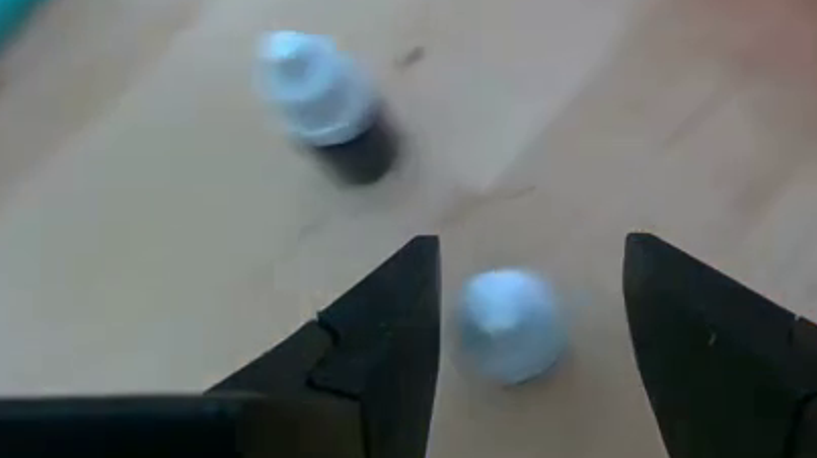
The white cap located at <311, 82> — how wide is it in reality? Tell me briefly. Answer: Looks like 0.6 in.
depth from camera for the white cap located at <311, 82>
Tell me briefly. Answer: Depth: 4.8 in.
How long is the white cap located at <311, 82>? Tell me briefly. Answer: 1.0 in, roughly.
